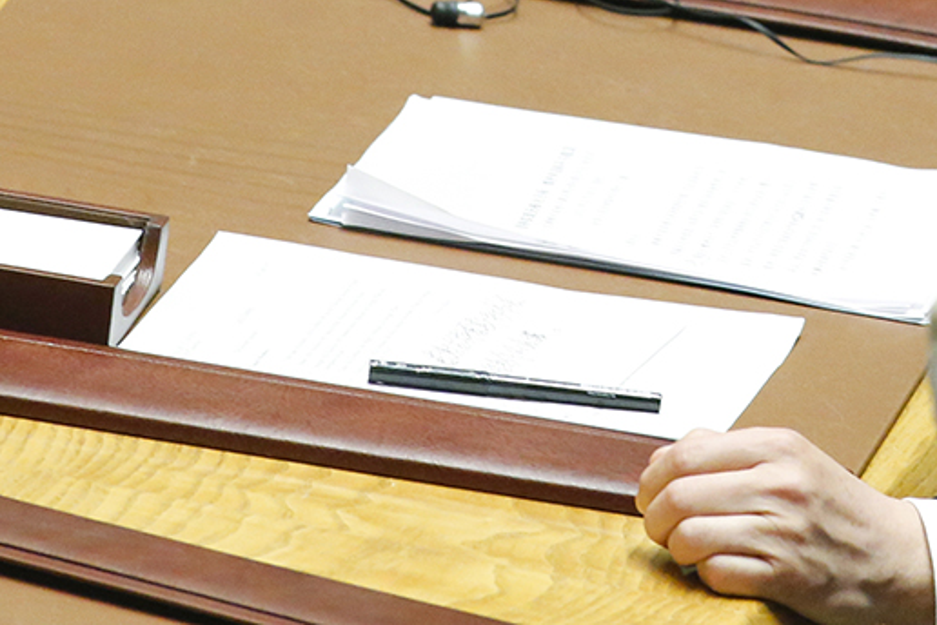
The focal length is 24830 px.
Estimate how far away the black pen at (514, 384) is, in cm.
1367.2
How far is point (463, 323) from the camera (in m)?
13.71
